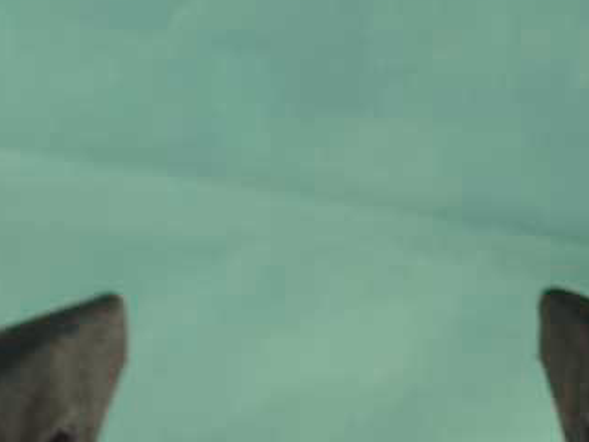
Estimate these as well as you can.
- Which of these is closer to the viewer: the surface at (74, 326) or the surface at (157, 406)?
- The surface at (74, 326)
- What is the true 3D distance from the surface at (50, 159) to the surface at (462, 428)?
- Around 0.167 m
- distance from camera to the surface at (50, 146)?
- Around 0.392 m
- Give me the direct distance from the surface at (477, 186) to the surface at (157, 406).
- Around 0.137 m
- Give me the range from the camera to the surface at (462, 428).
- Around 0.414 m
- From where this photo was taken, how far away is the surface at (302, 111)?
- Around 0.381 m
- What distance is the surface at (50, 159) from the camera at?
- Around 0.394 m
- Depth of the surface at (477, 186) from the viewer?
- Around 0.384 m
